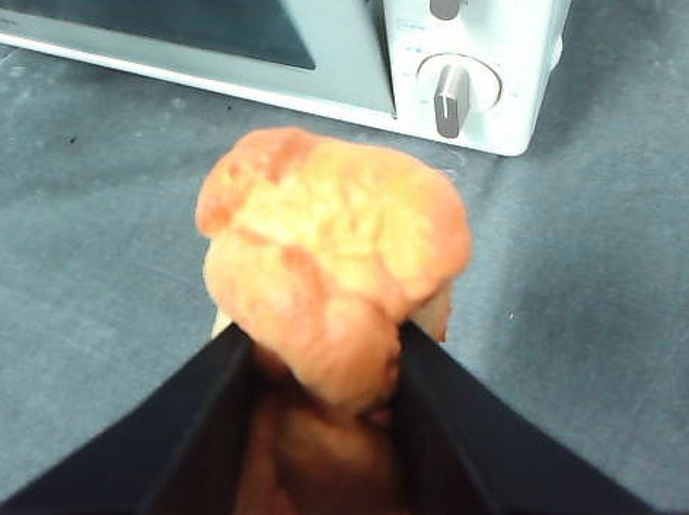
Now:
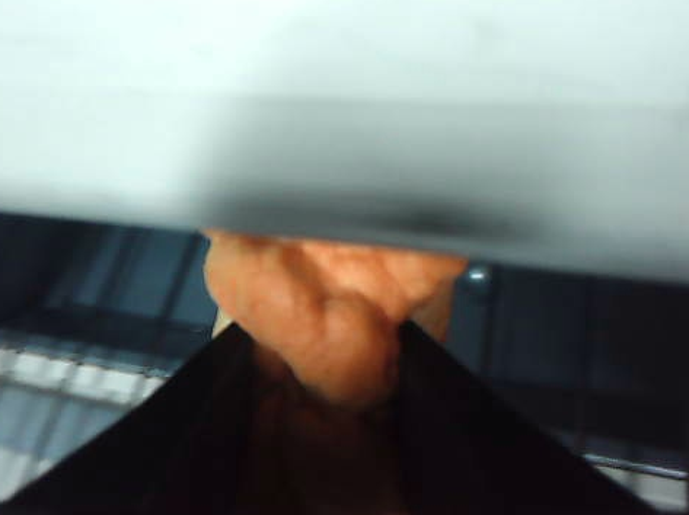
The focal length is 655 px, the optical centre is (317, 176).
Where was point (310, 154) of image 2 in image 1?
out of view
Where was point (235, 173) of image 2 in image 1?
out of view
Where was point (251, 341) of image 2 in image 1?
on the gripper
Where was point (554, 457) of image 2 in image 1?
on the gripper
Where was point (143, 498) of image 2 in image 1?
on the gripper
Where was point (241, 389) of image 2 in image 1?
on the gripper
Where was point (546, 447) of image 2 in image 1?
on the gripper
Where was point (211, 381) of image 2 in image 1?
on the gripper
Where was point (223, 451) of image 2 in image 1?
on the gripper
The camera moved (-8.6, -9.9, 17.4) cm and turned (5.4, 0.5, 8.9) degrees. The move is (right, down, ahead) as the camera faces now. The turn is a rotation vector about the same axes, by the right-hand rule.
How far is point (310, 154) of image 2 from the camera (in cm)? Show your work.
Same point in image 1: out of view, so can't triangulate
Depth ~ 5.1 cm
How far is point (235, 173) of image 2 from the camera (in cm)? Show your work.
Same point in image 1: out of view, so can't triangulate
Depth ~ 5.3 cm
